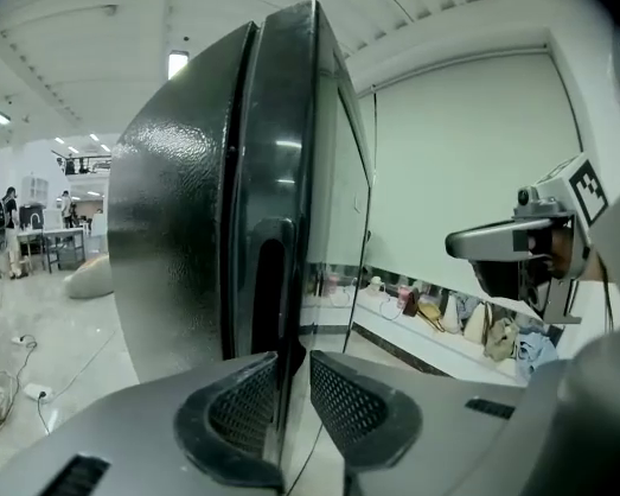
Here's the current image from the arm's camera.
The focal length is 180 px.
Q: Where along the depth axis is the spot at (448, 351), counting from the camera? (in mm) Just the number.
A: 986
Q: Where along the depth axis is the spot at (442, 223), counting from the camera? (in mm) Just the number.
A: 1294
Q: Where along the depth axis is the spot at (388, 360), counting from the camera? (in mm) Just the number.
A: 1264
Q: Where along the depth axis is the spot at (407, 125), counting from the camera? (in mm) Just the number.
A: 1439
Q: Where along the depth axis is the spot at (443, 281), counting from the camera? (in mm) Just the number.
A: 1278
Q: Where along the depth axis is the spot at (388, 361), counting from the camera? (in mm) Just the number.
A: 1251
